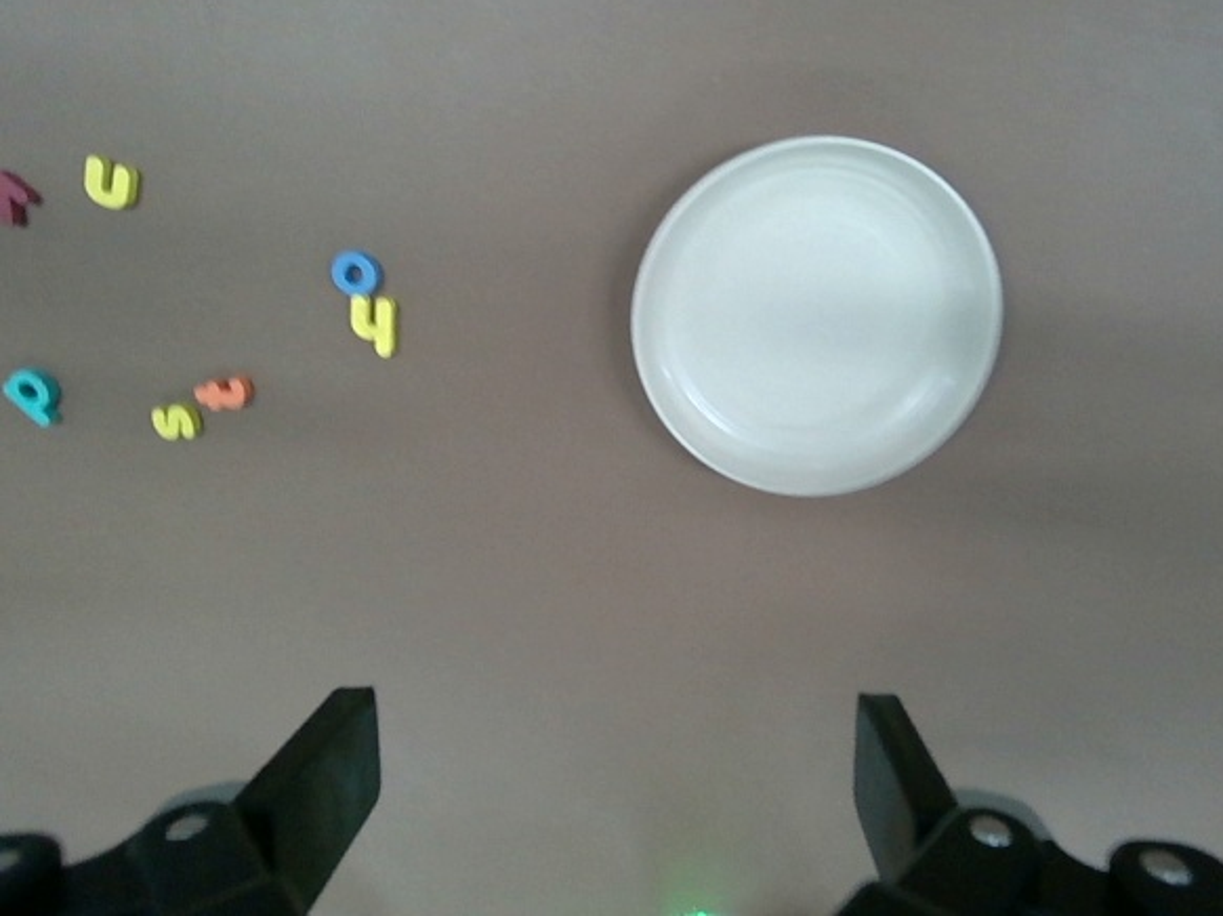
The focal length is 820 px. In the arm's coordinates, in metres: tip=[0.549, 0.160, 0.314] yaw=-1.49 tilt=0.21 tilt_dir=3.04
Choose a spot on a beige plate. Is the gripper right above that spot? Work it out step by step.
Beige plate: pixel (822, 314)
Going straight down, the gripper lands at: (673, 346)
Offset right in the picture ≈ 0.084 m
Offset up in the picture ≈ 0.018 m
Picture right, in the arm's axes = (cos(yaw), sin(yaw)) = (cos(-1.49), sin(-1.49)) = (0.081, -0.997)
Picture up, in the arm's axes = (-sin(yaw), cos(yaw)) = (0.997, 0.081)
Move = offset right * picture right + offset up * picture up = 0.084 * (0.081, -0.997) + 0.018 * (0.997, 0.081) = (0.025, -0.082) m
Target = tip + move = (0.549, 0.160) + (0.025, -0.082) = (0.574, 0.078) m
Length of the move = sqrt(0.025^2 + (-0.082)^2) = 0.086 m
Lined up (within 0.02 m)? 0.086 >= 0.02, so no
